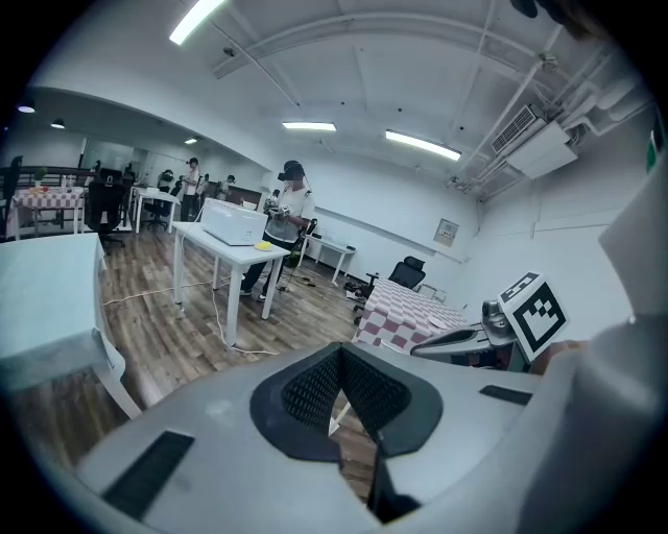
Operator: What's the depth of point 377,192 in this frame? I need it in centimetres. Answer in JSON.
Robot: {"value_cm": 347}
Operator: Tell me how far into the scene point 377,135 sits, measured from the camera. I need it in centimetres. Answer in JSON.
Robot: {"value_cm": 262}
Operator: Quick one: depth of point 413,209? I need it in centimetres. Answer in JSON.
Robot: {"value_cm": 329}
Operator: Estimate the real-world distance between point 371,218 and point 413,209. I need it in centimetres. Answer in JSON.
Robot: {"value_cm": 102}
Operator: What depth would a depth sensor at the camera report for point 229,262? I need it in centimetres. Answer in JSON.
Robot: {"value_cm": 84}
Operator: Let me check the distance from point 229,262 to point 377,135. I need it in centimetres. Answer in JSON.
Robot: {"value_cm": 351}
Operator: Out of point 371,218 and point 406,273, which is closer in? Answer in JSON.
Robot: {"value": "point 406,273"}
